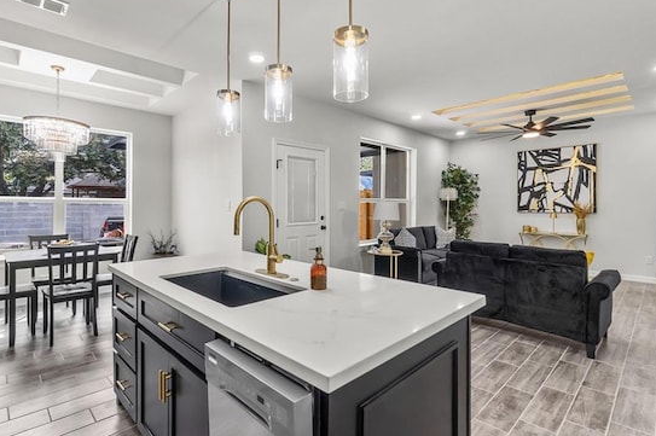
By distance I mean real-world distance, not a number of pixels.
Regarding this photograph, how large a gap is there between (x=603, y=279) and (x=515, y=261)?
25.7 inches

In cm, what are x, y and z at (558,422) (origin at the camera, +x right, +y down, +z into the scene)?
(134, 119, 216)

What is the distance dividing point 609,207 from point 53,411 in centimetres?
786

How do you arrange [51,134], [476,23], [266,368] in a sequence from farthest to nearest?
[51,134], [476,23], [266,368]

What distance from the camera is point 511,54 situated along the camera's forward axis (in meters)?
3.48

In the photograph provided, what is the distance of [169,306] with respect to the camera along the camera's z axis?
1.46 metres

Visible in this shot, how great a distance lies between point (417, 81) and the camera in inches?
164

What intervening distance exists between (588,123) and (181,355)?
7372 millimetres

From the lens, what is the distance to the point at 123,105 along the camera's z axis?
4.81 m

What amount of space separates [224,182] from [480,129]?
5138 millimetres

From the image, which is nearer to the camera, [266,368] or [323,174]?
[266,368]

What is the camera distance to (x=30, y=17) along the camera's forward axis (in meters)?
2.50

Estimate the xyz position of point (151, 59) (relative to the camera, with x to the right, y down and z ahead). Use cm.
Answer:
(-177, -158, 335)

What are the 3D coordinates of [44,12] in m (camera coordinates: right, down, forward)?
(-2.11, -1.53, 2.44)

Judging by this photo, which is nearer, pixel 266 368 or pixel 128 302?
pixel 266 368

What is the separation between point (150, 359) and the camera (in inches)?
64.0

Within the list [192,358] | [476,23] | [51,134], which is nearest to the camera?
[192,358]

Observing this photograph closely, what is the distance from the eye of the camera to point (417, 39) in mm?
3097

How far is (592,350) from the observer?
3021 mm

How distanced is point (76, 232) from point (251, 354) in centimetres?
480

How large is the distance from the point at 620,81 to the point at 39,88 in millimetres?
7010

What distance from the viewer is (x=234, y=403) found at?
103 centimetres

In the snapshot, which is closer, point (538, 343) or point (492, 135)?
point (538, 343)
